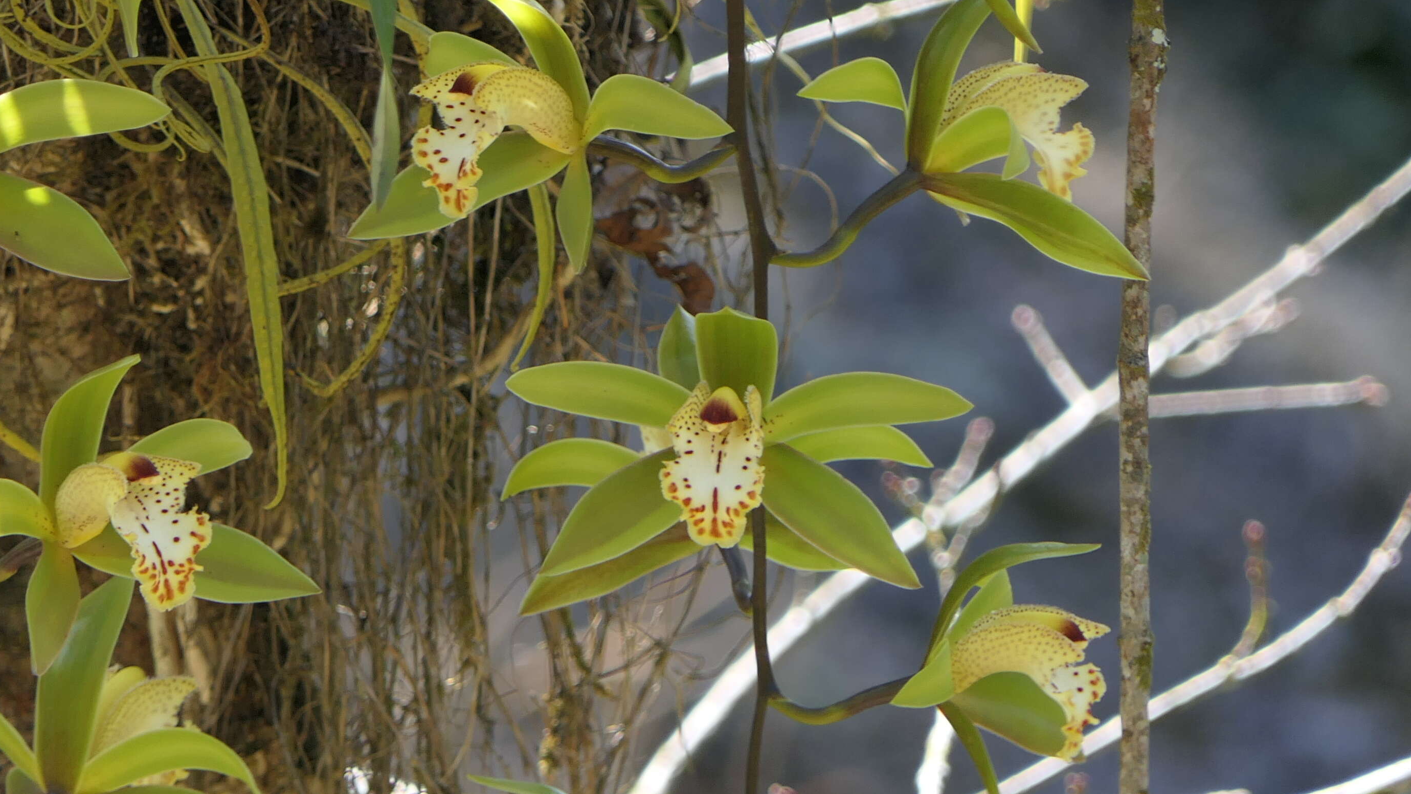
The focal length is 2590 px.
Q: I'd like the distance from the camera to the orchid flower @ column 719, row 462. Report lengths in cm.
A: 43.5
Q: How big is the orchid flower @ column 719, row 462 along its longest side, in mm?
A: 81
